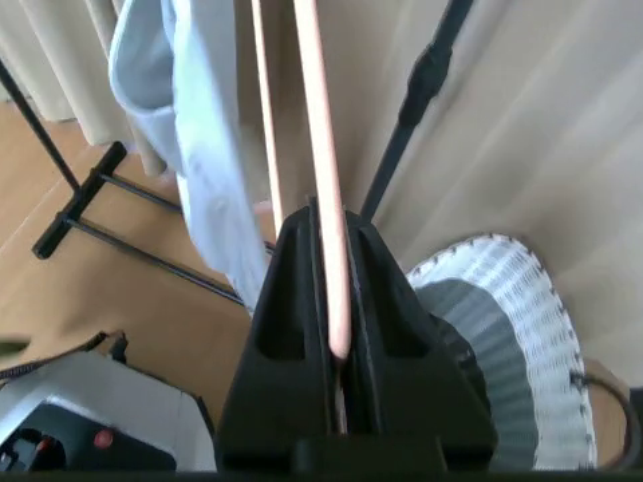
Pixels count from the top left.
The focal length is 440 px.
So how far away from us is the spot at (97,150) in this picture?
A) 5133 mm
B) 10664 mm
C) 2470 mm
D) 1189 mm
D) 1189 mm
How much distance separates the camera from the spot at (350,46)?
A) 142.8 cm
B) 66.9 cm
B) 66.9 cm
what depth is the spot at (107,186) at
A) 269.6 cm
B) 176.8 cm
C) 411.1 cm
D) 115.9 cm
D) 115.9 cm
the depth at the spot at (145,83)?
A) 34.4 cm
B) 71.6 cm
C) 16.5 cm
A) 34.4 cm
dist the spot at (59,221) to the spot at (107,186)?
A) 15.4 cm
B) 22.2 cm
A) 15.4 cm
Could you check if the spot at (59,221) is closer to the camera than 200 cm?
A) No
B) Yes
B) Yes
